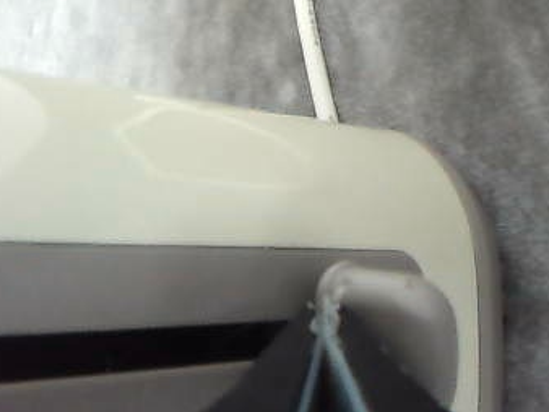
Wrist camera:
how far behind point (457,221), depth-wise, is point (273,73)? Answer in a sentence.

How much farther point (273,73) is than point (457,221) from the camera: 11.1 cm.

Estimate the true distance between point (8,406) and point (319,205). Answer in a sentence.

Point (8,406) and point (319,205) sit about 6.8 cm from each other.

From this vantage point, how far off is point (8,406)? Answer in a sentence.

The camera is separated from point (8,406) by 11.0 cm.

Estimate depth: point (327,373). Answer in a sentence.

In camera coordinates, point (327,373) has a depth of 11.2 cm.

